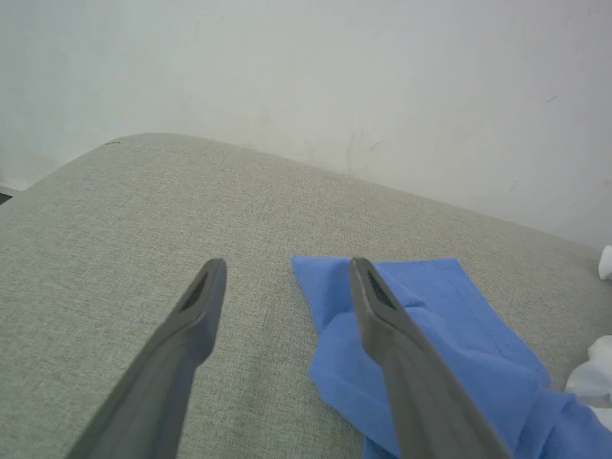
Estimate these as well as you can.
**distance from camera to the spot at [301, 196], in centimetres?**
30.3 centimetres

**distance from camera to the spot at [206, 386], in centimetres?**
14.8 centimetres

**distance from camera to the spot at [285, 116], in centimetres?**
49.9 centimetres

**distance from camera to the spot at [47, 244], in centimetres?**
20.6 centimetres

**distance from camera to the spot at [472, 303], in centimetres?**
21.6 centimetres

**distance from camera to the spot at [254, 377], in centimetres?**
15.6 centimetres

